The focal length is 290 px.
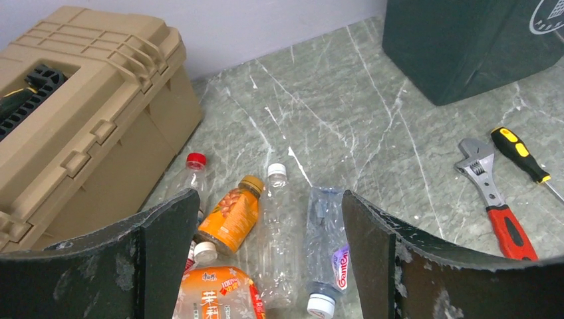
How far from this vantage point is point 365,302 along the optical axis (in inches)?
4.28

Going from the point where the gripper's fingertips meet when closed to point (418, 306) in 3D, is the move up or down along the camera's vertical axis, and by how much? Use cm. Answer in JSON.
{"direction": "down", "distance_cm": 1.7}

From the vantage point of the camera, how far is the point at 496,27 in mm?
381

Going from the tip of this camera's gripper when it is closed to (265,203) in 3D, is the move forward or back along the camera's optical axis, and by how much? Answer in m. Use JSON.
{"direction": "forward", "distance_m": 0.277}

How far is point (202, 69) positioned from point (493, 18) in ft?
1.753

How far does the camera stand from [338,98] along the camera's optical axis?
575mm

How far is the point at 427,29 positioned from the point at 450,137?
7.34 inches

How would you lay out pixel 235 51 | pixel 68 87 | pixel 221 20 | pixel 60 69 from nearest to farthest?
pixel 68 87
pixel 60 69
pixel 221 20
pixel 235 51

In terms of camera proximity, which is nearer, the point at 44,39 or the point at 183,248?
the point at 183,248

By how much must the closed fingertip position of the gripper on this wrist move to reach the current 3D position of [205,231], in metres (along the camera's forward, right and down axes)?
(0.235, -0.095, 0.077)

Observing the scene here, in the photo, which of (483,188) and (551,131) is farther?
(551,131)

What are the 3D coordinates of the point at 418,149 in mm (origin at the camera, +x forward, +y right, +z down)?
(487, 234, -20)

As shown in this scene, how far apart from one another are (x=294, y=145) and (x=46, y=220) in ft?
1.192

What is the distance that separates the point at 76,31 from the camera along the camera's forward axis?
1.343 feet

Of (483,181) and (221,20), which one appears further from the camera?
(221,20)

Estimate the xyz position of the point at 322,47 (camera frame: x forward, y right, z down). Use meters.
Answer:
(0.666, 0.097, -0.265)

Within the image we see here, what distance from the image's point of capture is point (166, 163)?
1.673 feet

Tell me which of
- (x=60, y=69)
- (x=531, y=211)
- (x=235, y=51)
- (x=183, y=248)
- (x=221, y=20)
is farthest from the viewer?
(x=235, y=51)

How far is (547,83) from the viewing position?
532 millimetres

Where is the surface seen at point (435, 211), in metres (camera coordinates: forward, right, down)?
(0.425, 0.231, 0.074)

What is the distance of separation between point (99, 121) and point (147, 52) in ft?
0.395

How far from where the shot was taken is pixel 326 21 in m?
0.676

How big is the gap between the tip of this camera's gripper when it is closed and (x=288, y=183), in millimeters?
304

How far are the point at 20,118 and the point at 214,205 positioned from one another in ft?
0.884

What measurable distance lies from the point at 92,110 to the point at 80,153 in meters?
0.056

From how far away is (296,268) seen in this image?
397 millimetres

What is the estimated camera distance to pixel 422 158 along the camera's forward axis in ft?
1.563
